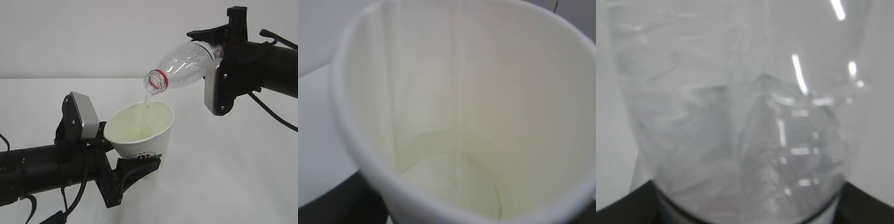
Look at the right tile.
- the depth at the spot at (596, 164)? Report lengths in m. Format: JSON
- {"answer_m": 0.341}
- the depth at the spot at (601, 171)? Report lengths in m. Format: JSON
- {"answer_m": 0.350}
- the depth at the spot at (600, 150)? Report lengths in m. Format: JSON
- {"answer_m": 0.347}
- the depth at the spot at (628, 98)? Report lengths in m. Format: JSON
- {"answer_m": 0.407}
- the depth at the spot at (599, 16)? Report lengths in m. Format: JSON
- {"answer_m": 0.347}
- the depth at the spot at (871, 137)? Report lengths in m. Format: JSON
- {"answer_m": 0.359}
